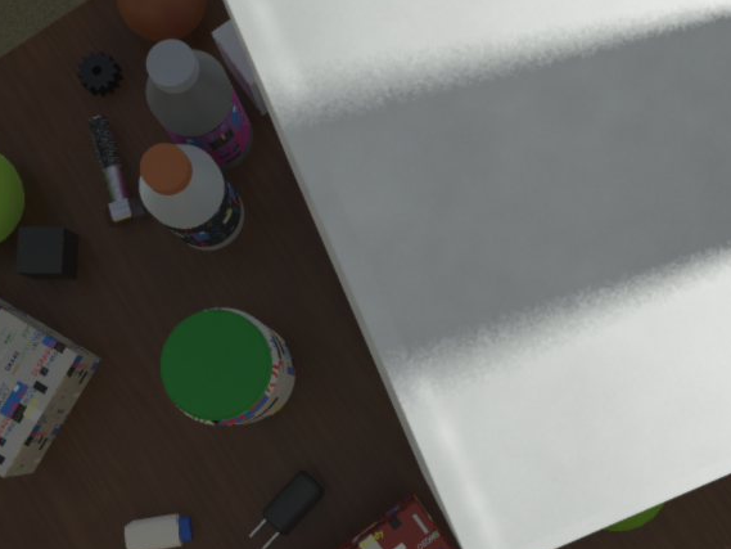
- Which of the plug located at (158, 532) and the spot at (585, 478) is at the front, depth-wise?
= spot at (585, 478)
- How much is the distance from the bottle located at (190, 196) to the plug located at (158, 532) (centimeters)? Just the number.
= 24.9
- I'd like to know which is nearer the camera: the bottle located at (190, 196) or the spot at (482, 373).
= spot at (482, 373)
